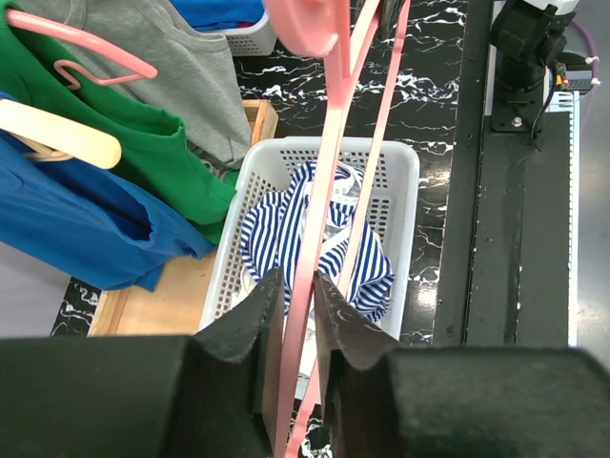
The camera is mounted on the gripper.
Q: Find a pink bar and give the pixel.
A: (326, 180)
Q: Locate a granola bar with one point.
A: Can't see any granola bar.
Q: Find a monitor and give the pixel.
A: Monitor not visible.
